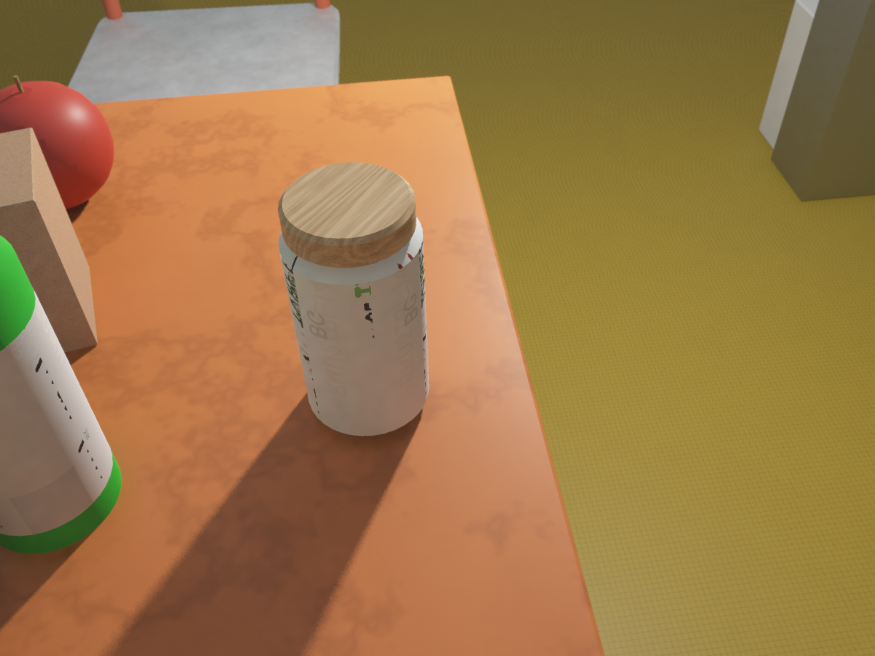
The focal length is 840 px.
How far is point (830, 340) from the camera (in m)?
1.555
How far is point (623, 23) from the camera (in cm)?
249.7
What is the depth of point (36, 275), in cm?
41.6
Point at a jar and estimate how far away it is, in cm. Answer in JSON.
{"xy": [356, 295], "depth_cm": 33.9}
